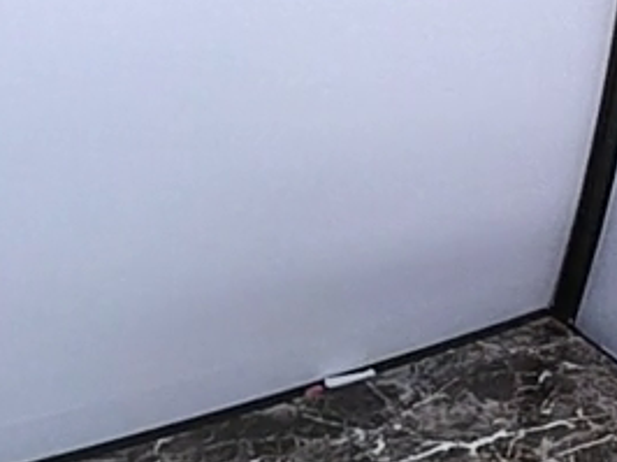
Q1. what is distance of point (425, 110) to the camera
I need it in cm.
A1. The camera is 81.5 cm from point (425, 110).

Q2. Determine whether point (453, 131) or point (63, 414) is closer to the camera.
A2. Should be point (63, 414).

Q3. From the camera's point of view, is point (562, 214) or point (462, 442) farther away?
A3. Point (562, 214), I'd say.

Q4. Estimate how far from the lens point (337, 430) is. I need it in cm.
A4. Somewhere near 79.1 cm.

